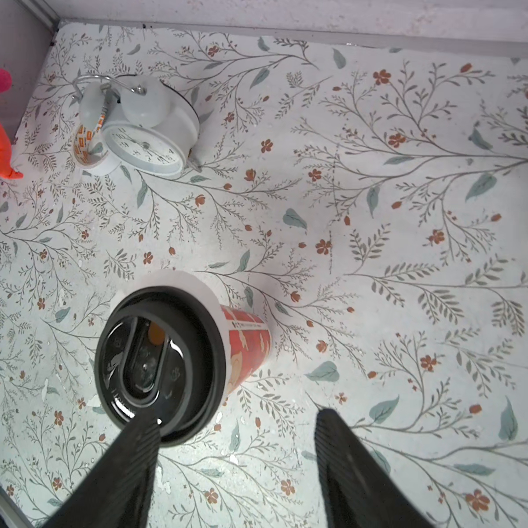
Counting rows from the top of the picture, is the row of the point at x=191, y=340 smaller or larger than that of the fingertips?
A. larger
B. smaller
B.
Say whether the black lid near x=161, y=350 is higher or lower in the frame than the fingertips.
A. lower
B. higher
B.
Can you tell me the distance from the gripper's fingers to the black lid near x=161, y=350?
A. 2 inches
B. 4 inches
B.
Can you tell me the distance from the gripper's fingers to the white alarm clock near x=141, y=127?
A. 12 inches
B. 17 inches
A.
